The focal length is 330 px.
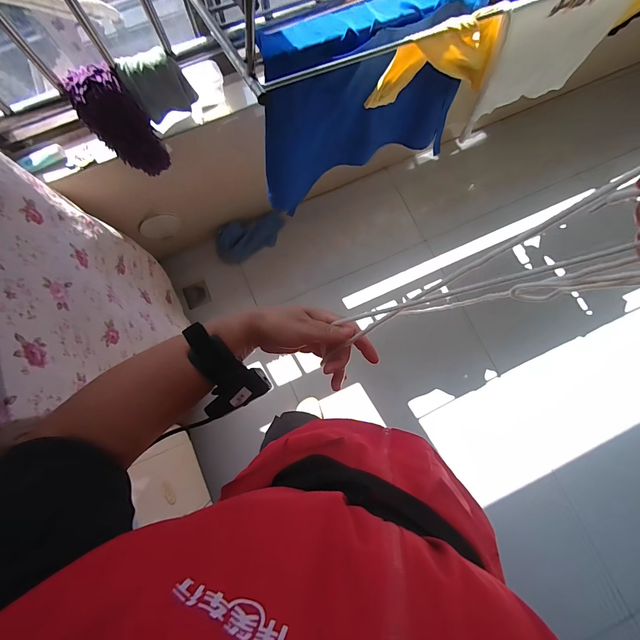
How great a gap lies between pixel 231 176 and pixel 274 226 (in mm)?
246

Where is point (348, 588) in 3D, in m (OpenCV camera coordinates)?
(0.017, 0.154, 0.189)

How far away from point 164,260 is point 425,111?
3.368ft

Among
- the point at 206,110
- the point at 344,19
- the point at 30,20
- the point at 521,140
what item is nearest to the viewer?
the point at 344,19

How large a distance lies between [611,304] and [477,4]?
4.121 feet

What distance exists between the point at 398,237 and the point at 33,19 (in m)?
1.239

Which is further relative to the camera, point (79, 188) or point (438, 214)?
point (438, 214)

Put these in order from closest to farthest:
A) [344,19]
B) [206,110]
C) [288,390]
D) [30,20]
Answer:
[344,19], [30,20], [206,110], [288,390]

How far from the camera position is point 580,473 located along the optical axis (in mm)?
1238

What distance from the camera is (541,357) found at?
1.313 meters

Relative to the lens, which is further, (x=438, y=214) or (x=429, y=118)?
(x=438, y=214)

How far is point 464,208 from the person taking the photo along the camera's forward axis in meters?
1.604

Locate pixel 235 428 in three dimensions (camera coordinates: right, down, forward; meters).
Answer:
(-0.313, 0.403, 1.223)

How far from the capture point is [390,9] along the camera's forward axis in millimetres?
595

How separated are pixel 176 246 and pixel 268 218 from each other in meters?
0.376

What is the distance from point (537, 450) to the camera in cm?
125.9

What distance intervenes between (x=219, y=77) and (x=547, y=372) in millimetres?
1481

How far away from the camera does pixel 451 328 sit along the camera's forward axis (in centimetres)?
132.2

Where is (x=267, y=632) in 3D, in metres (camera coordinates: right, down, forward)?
(-0.026, 0.153, 0.160)

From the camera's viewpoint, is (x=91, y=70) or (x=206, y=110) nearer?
(x=91, y=70)

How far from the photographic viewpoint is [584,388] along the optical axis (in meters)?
1.228

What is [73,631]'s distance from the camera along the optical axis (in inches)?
5.81

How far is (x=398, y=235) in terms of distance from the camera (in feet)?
4.760
